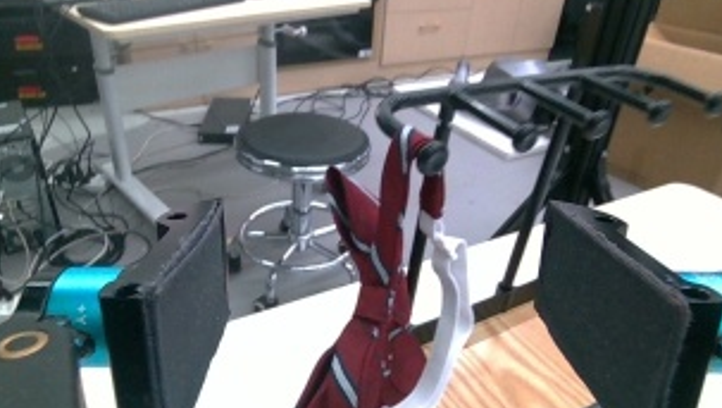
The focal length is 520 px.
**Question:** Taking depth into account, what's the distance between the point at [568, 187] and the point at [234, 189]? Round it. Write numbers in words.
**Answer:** One hundred ten centimetres.

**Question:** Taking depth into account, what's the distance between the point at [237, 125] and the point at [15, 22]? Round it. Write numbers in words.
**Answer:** One hundred six centimetres.

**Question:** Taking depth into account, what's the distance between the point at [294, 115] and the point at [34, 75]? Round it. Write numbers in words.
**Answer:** One hundred sixty-eight centimetres.

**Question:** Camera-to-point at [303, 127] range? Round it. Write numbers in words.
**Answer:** One hundred twenty-five centimetres.

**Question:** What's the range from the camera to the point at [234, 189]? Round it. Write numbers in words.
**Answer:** One hundred eighty-five centimetres.

